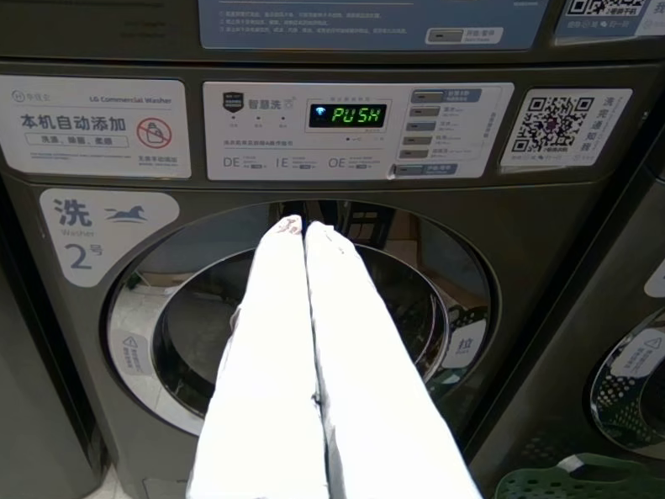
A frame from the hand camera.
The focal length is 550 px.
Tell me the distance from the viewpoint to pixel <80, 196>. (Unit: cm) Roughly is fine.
I'd estimate 55 centimetres.
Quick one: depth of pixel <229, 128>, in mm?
Around 518 millimetres.
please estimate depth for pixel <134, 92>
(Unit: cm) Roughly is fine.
The camera is 48 centimetres from pixel <134, 92>.
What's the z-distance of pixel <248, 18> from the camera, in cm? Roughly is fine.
It's roughly 45 centimetres from the lens.
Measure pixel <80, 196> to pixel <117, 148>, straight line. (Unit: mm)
It comes to 78 millimetres.
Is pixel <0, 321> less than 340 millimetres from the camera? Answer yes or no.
No.
